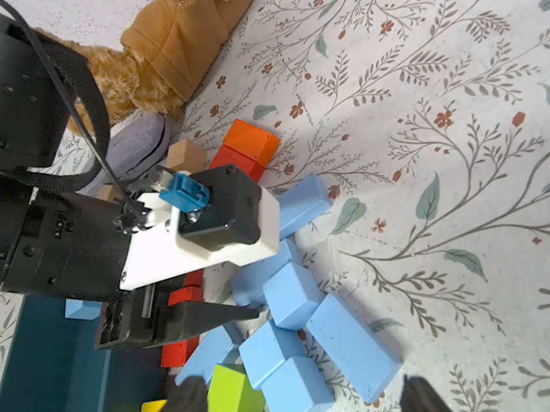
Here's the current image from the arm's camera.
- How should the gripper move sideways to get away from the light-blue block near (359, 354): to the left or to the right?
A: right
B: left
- B
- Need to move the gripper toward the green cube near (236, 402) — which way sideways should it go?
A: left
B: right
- A
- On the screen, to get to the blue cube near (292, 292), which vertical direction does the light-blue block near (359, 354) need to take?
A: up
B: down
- A
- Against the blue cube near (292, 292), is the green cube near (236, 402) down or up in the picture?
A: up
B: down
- B
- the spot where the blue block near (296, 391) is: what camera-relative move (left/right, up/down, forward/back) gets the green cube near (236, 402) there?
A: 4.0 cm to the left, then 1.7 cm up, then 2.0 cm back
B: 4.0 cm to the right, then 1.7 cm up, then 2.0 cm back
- B
